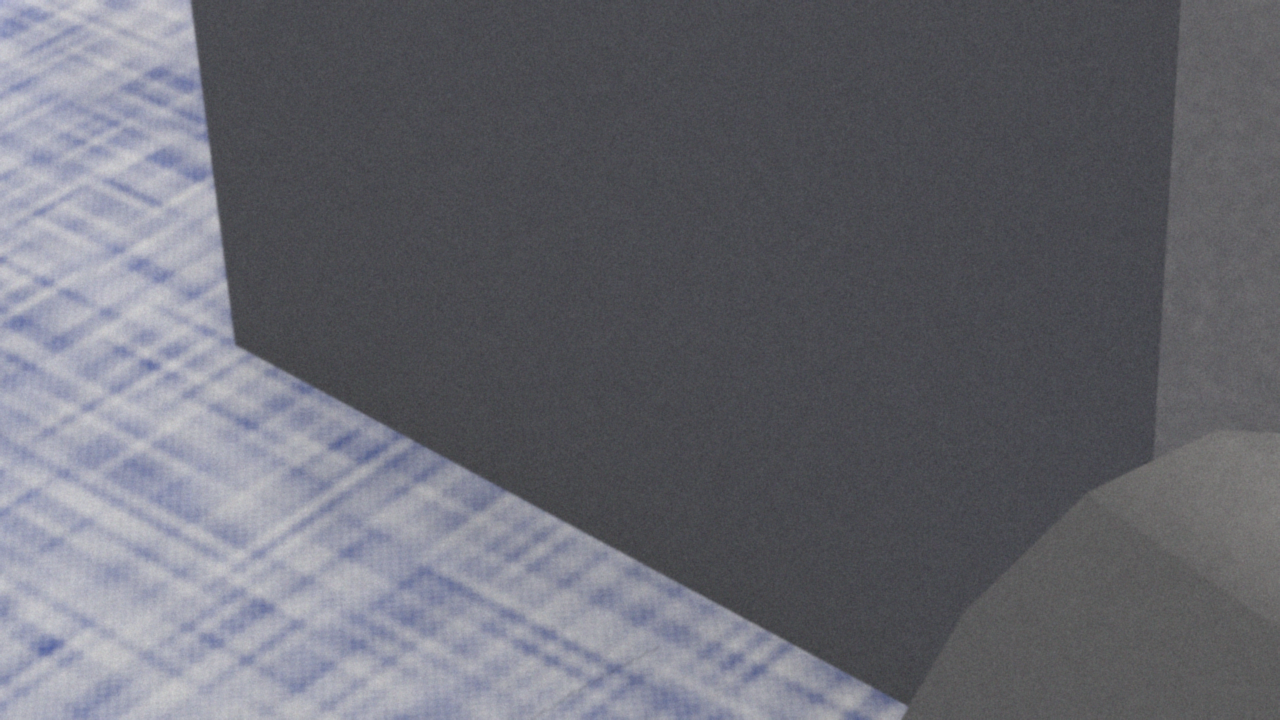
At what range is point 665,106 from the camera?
644 millimetres

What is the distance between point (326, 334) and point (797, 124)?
18.0 cm

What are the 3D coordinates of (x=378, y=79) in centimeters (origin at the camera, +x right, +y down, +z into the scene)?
(-5.5, -5.9, 70.5)

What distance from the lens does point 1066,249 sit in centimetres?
58.6

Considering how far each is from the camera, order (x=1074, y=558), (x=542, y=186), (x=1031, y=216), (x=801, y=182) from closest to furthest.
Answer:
(x=1074, y=558) < (x=1031, y=216) < (x=801, y=182) < (x=542, y=186)

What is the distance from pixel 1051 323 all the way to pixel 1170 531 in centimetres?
23.1

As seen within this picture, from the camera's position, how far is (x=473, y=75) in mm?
682

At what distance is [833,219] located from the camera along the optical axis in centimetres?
62.5

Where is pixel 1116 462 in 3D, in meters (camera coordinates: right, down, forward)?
(0.086, 0.018, 0.601)

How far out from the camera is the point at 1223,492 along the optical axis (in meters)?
0.374

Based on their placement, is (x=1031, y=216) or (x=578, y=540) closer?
(x=1031, y=216)

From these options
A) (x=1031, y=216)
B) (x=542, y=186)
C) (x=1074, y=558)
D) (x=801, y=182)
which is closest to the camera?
(x=1074, y=558)

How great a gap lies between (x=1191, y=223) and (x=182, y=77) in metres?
0.398

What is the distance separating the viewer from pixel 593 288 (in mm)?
686

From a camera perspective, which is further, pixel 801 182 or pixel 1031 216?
pixel 801 182

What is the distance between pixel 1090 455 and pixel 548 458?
157 millimetres

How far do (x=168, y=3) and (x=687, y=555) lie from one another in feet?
1.005

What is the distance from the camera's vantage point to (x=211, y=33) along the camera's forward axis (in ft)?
2.431

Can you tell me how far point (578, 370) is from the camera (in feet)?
2.304

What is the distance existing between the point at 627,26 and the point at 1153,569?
0.296 metres

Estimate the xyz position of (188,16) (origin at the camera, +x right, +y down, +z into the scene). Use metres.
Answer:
(-0.126, -0.096, 0.930)

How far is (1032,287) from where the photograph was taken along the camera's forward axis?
0.596 meters
